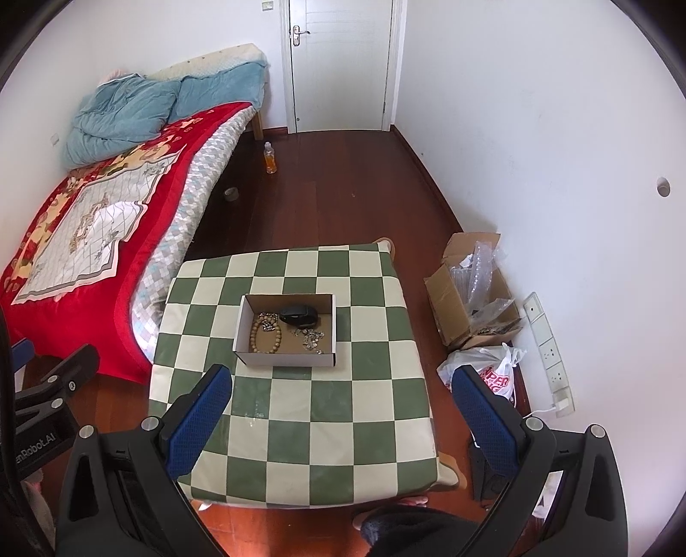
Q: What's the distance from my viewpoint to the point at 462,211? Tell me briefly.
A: Measured from the camera, the point at 462,211 is 117.8 centimetres away.
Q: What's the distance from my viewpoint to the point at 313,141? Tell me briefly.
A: Measured from the camera, the point at 313,141 is 188.3 centimetres away.
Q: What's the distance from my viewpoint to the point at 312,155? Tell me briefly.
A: Measured from the camera, the point at 312,155 is 173.5 centimetres away.
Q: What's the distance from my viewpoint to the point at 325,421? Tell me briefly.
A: Measured from the camera, the point at 325,421 is 41.3 centimetres away.
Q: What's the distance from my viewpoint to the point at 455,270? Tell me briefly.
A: Measured from the camera, the point at 455,270 is 96.7 centimetres away.
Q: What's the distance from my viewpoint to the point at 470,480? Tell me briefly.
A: Measured from the camera, the point at 470,480 is 64.5 centimetres away.
